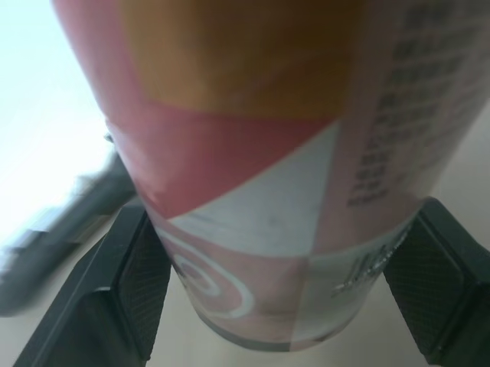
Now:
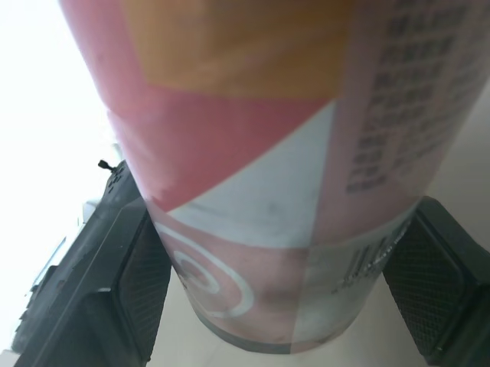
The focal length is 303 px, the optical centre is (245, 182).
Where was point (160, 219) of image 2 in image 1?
moved
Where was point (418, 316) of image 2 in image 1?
on the gripper
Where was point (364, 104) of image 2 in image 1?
moved
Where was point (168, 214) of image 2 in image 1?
moved
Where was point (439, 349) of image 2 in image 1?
on the gripper
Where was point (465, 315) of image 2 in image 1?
on the gripper
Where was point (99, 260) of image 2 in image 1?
on the gripper
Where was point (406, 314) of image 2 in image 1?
on the gripper
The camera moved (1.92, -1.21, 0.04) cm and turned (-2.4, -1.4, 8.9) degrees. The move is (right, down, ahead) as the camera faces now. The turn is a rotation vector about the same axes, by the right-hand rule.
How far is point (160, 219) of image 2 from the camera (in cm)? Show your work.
Same point in image 1: it moved, so can't triangulate
Estimated depth ≈ 5.9 cm
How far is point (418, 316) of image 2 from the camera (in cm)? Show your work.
Same point in image 1: it moves with the camera, so can't triangulate
Estimated depth ≈ 6.6 cm
